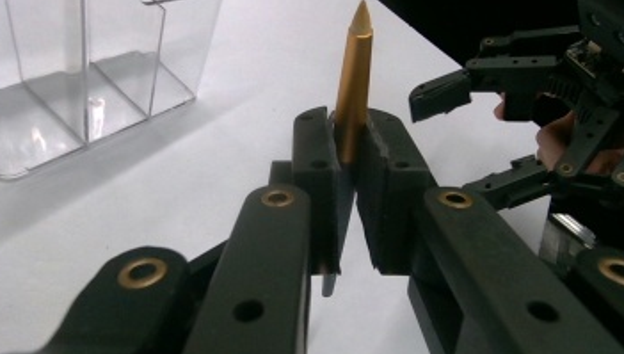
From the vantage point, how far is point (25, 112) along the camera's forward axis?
16.9 centimetres

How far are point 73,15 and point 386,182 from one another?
0.144 meters

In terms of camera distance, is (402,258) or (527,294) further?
(402,258)

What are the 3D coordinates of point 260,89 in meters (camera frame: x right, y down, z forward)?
(-0.041, -0.070, 0.310)

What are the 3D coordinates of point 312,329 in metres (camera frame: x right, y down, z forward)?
(0.000, 0.082, 0.207)

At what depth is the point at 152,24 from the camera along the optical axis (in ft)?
0.620

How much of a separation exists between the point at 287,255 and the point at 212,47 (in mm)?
291

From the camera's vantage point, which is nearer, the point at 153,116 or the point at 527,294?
the point at 527,294

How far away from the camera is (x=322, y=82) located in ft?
1.149

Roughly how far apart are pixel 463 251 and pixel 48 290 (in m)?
0.181

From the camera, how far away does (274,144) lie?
28.0cm

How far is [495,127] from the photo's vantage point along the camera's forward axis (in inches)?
17.14

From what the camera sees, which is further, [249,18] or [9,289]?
[249,18]

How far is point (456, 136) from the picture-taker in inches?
15.34

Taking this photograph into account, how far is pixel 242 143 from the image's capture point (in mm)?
269

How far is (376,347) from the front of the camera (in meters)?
0.216

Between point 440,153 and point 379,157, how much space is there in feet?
0.940
